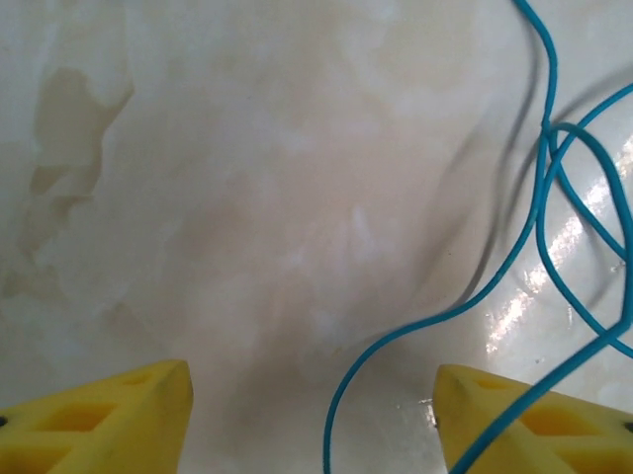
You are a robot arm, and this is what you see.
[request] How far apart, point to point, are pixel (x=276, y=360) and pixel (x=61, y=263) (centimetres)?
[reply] 7.4 centimetres.
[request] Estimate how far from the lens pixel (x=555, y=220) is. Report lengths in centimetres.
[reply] 10.0 centimetres.
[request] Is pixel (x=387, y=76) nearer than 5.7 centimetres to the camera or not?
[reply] Nope.
